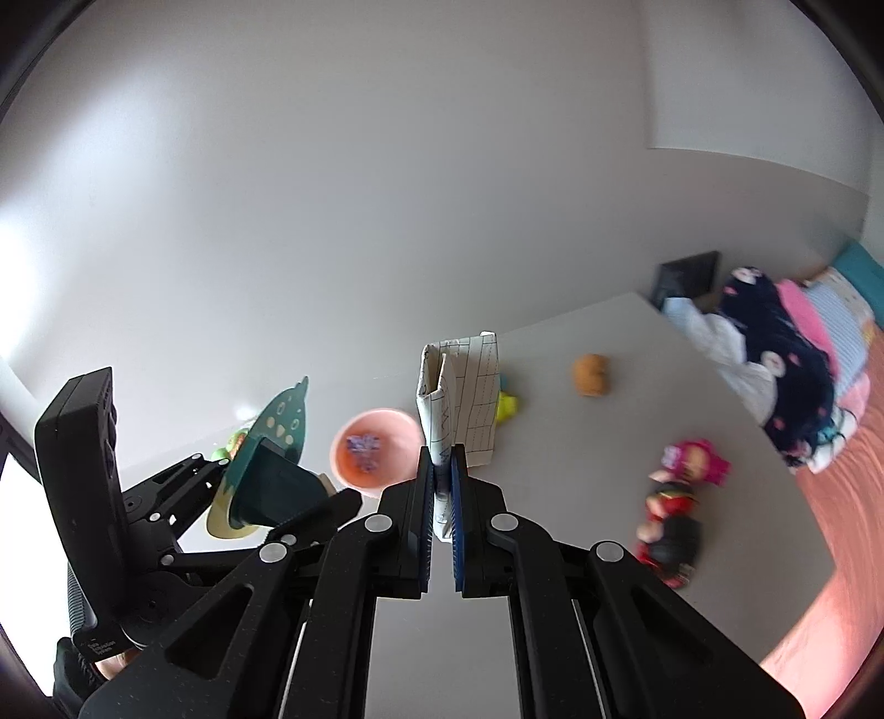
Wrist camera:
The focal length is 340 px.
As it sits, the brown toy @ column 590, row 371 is 1.2 inches tall.
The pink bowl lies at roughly 12.7 inches from the camera.
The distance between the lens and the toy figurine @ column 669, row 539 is 7.3 inches.
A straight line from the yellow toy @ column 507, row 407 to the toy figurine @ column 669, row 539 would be 8.1 inches long.
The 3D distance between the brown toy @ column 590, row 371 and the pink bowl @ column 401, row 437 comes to 8.0 inches.
